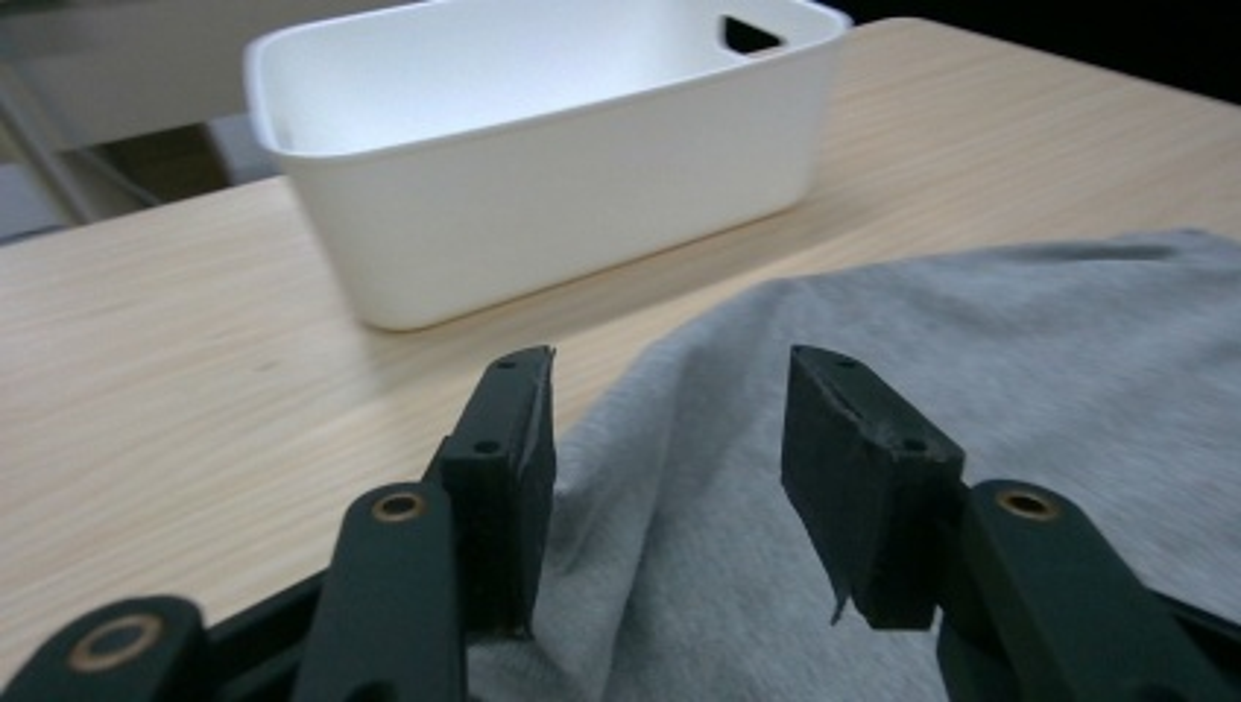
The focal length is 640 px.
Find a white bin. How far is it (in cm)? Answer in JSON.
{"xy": [513, 138], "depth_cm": 24.9}
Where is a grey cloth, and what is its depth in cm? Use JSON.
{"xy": [1058, 346], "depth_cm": 27.0}
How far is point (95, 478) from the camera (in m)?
0.24
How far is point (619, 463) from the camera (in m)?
0.21
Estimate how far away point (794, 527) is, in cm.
21.4
